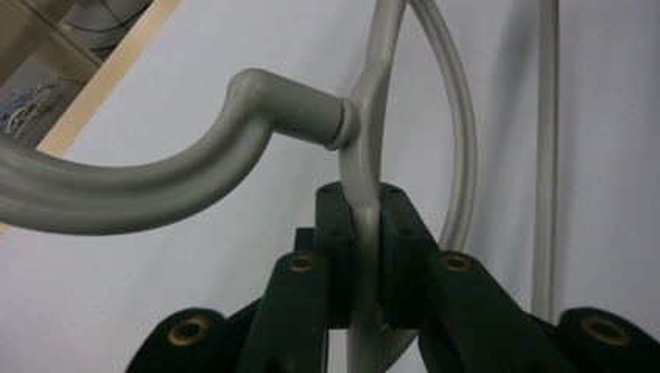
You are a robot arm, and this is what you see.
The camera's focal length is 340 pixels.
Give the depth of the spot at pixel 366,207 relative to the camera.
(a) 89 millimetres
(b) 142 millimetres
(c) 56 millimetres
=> a
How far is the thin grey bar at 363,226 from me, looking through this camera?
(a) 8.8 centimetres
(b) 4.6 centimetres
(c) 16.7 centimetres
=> a
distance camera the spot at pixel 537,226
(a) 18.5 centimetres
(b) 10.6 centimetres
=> a
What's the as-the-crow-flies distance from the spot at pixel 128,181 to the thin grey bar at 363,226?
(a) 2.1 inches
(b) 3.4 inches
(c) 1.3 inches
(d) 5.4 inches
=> a
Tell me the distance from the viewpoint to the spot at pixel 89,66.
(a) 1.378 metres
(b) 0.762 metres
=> a
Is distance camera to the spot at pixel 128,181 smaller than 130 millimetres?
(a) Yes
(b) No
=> a
